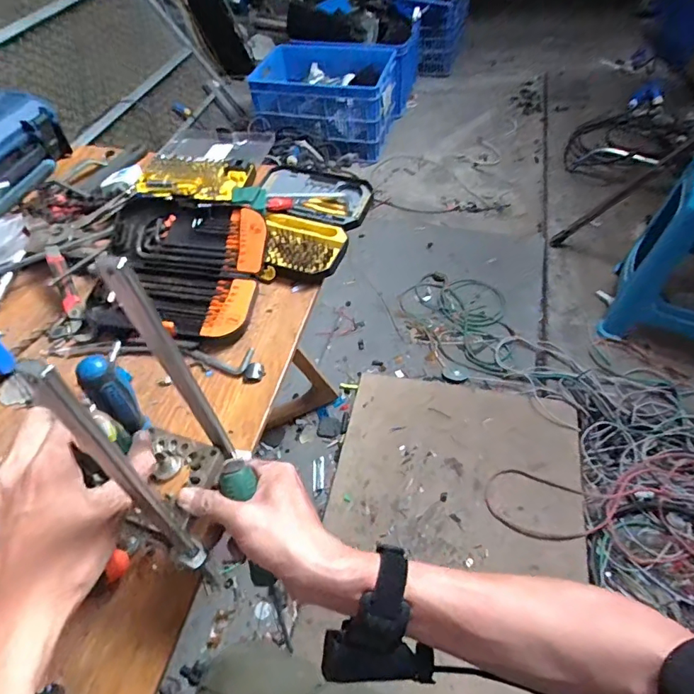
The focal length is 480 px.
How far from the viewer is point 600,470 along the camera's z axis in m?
1.23

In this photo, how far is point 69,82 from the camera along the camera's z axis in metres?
1.83

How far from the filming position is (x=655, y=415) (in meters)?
1.31

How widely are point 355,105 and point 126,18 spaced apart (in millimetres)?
1081

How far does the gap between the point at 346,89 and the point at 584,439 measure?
1.90m

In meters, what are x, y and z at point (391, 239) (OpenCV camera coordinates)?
(0.184, -0.445, 1.972)

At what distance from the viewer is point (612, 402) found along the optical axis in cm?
134.0

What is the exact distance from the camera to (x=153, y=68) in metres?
2.18

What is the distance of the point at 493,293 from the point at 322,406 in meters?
0.75

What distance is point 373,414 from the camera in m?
1.36

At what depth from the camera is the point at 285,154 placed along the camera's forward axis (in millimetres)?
2109

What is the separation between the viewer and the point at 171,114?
217.5 centimetres

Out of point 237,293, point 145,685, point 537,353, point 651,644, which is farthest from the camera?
point 537,353

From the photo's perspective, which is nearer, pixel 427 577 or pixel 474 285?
pixel 427 577

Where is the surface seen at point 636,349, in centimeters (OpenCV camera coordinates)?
(86.6, 0.7, 142.4)

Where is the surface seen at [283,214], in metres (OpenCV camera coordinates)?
(-0.099, -0.208, 0.744)

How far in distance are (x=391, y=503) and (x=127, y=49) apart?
2216mm

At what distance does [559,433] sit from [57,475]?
4.073 ft

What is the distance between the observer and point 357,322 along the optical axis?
1.63m

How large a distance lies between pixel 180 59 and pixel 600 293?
2.21 m

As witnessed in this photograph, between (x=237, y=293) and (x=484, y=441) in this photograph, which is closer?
(x=237, y=293)

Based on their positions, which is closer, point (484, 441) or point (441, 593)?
point (441, 593)

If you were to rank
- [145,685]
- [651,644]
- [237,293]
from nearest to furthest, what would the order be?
[651,644] < [145,685] < [237,293]
